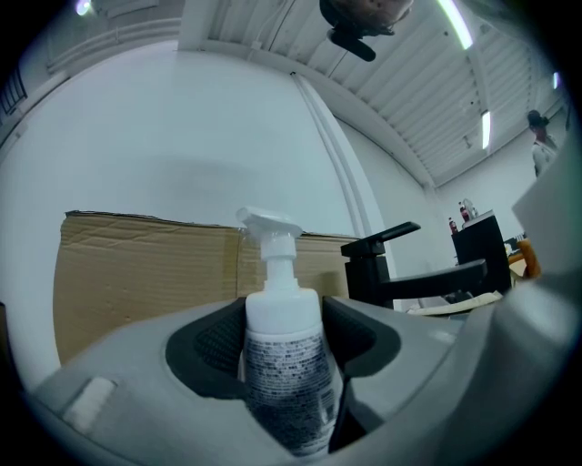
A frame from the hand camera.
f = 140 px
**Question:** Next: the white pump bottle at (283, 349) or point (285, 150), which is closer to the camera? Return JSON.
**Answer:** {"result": "white pump bottle at (283, 349)"}

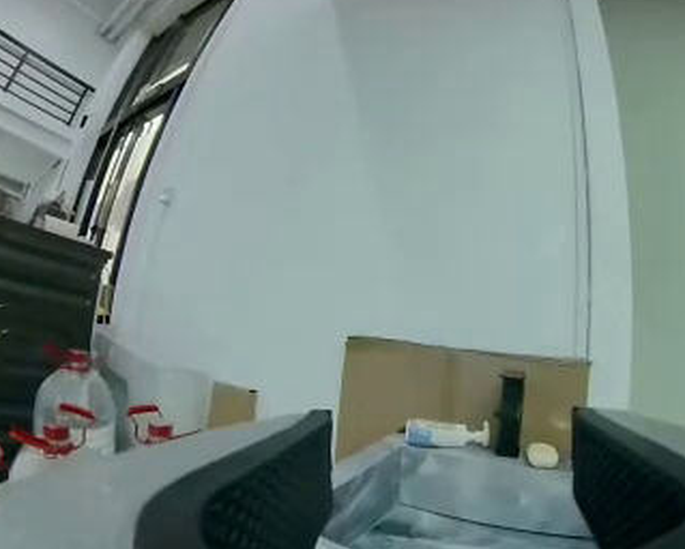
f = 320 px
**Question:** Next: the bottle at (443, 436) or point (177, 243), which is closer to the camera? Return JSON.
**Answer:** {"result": "bottle at (443, 436)"}

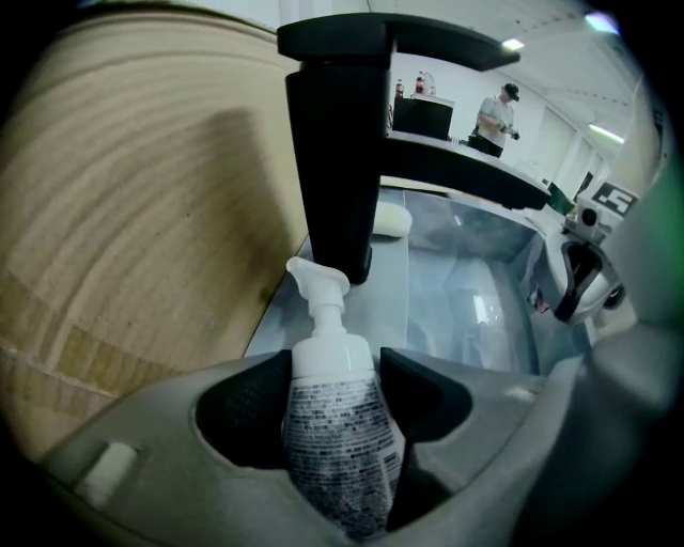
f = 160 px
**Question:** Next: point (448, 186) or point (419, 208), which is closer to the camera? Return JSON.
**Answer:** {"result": "point (448, 186)"}

